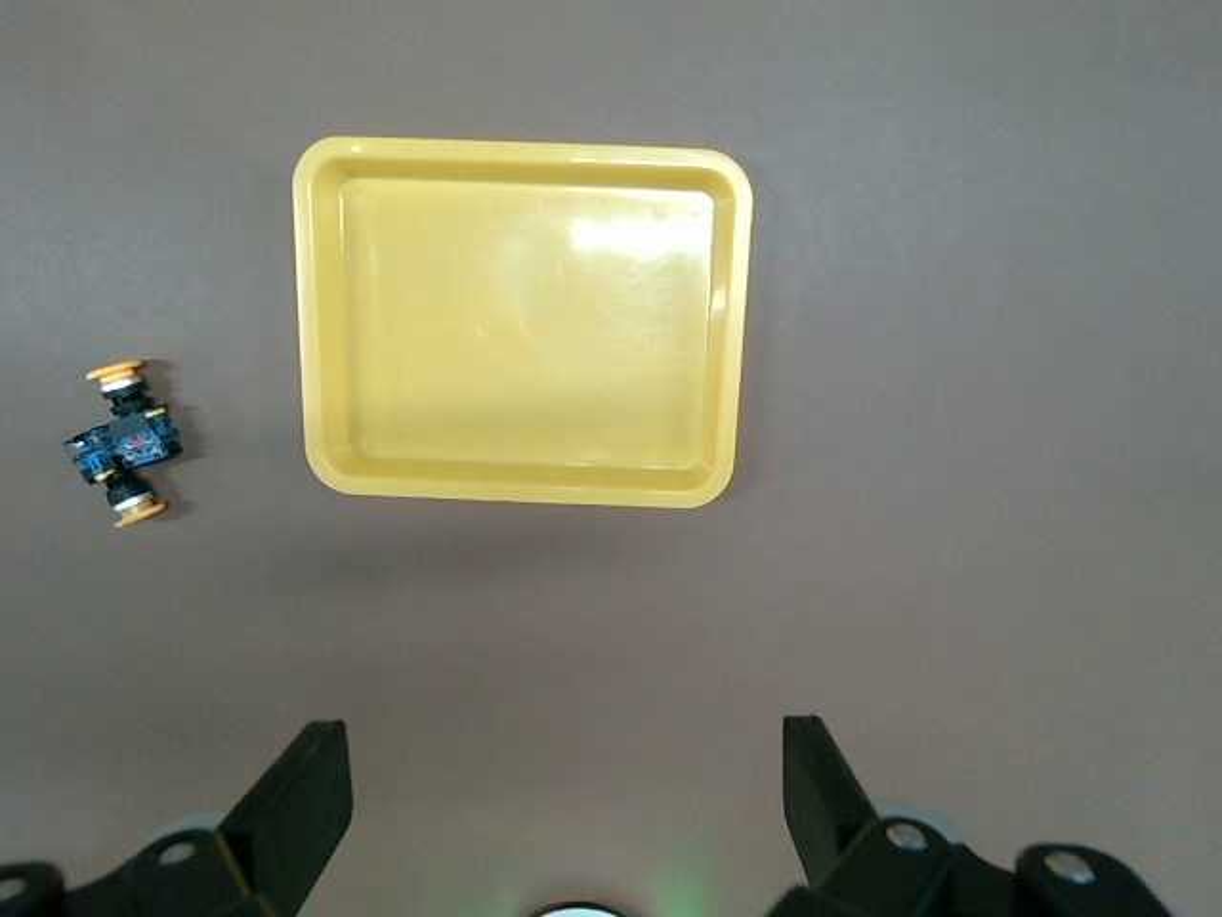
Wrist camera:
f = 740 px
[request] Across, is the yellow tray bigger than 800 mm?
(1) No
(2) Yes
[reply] (1) No
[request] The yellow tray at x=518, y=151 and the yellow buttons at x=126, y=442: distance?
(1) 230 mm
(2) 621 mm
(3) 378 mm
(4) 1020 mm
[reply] (3) 378 mm
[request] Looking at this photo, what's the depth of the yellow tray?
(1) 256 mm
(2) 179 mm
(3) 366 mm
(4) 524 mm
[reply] (4) 524 mm
